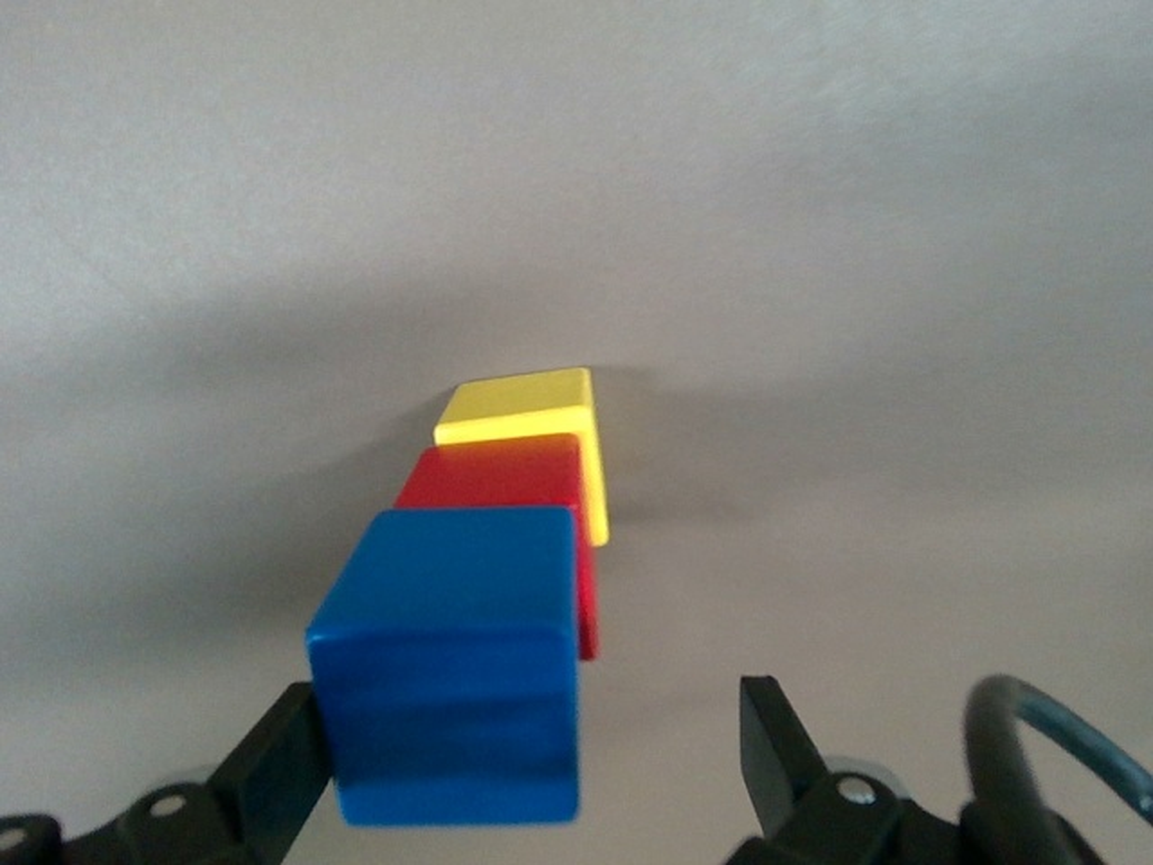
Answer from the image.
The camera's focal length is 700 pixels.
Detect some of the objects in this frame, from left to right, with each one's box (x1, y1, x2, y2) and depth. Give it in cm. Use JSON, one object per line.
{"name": "blue cube", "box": [306, 506, 578, 825], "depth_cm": 13.2}
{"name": "red cube", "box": [395, 434, 598, 660], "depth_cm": 19.2}
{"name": "yellow cube", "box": [434, 368, 609, 546], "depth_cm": 22.4}

